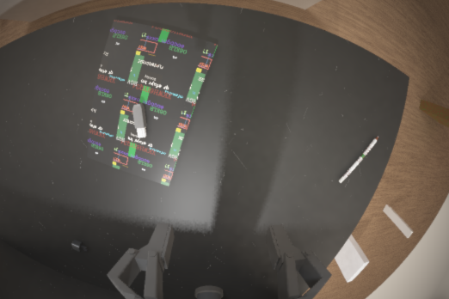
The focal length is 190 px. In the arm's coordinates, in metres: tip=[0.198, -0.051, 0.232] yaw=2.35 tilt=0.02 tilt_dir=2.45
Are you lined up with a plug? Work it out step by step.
Plug: pixel (139, 119)
Going straight down, the gripper lands at: (214, 149)
Offset right in the image ≈ -0.111 m
Offset up in the image ≈ 0.054 m
Image right, in the arm's axes = (cos(yaw), sin(yaw)) = (cos(2.35), sin(2.35)) = (-0.703, 0.711)
Image up, in the arm's axes = (-sin(yaw), cos(yaw)) = (-0.711, -0.703)
Move = offset right × image right + offset up × image up = -0.111 × (-0.703, 0.711) + 0.054 × (-0.711, -0.703) = (0.040, -0.117) m
New position = tip + move = (0.198, -0.051) + (0.040, -0.117) = (0.238, -0.168) m
Length of the move = √(0.040² + (-0.117)²) = 0.124 m
Lined up (within 0.02 m)? 0.124 ≥ 0.02, so no
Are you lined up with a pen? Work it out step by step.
Pen: pixel (359, 160)
Going straight down, the gripper lands at: (214, 149)
Offset right in the image ≈ 0.300 m
Offset up in the image ≈ -0.011 m
Image right, in the arm's axes = (cos(yaw), sin(yaw)) = (cos(2.35), sin(2.35)) = (-0.703, 0.711)
Image up, in the arm's axes = (-sin(yaw), cos(yaw)) = (-0.711, -0.703)
Move = offset right × image right + offset up × image up = 0.300 × (-0.703, 0.711) + (-0.011) × (-0.711, -0.703) = (-0.203, 0.221) m
New position = tip + move = (0.198, -0.051) + (-0.203, 0.221) = (-0.005, 0.170) m
Length of the move = √((-0.203)² + 0.221²) = 0.300 m
Lined up (within 0.02 m)? 0.300 ≥ 0.02, so no
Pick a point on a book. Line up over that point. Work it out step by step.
Book: pixel (152, 82)
Going straight down, the gripper lands at: (214, 149)
Offset right in the image ≈ -0.093 m
Offset up in the image ≈ 0.106 m
Image right, in the arm's axes = (cos(yaw), sin(yaw)) = (cos(2.35), sin(2.35)) = (-0.703, 0.711)
Image up, in the arm's axes = (-sin(yaw), cos(yaw)) = (-0.711, -0.703)
Move = offset right × image right + offset up × image up = -0.093 × (-0.703, 0.711) + 0.106 × (-0.711, -0.703) = (-0.010, -0.141) m
New position = tip + move = (0.198, -0.051) + (-0.010, -0.141) = (0.188, -0.192) m
Length of the move = √((-0.010)² + (-0.141)²) = 0.141 m
Lined up before moving (within 0.02 m)? 0.141 ≥ 0.02, so no
